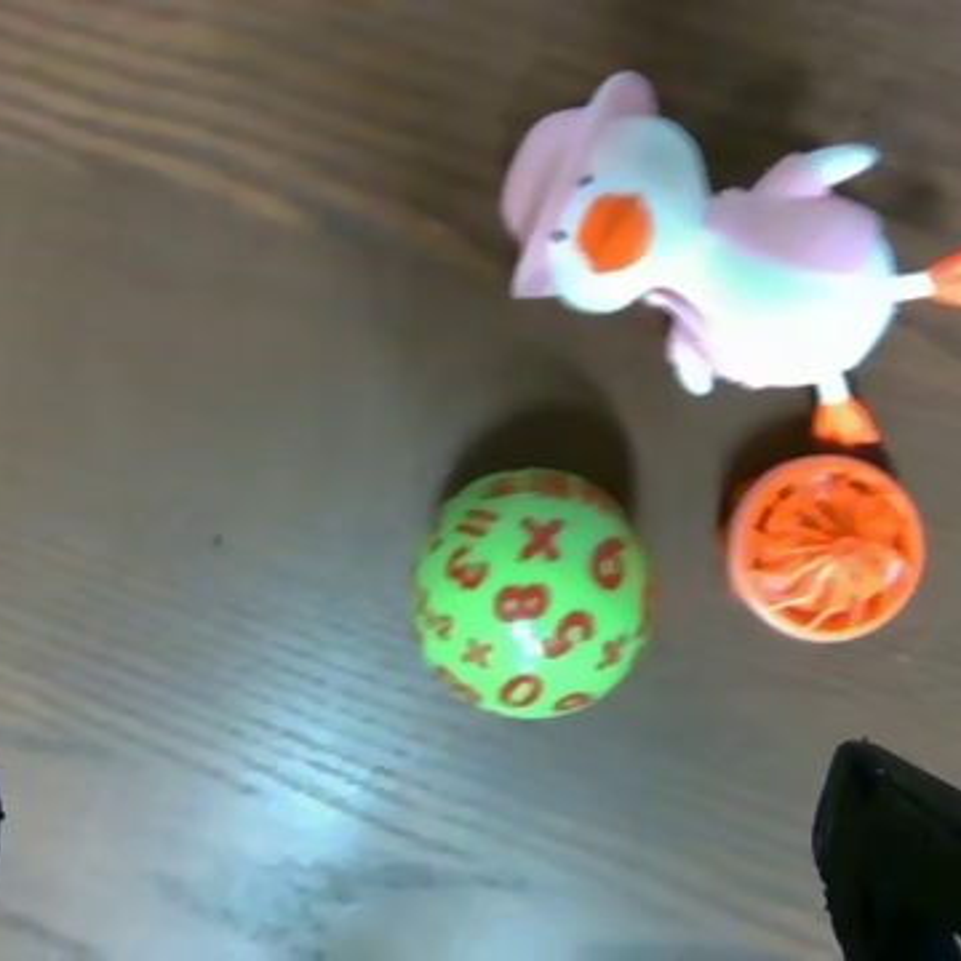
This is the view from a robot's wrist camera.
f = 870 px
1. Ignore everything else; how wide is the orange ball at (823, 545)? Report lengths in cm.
Around 5.1 cm across.
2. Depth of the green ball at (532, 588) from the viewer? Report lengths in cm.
Close to 20.6 cm.
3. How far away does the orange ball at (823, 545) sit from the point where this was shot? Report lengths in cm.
23.6 cm from the camera.
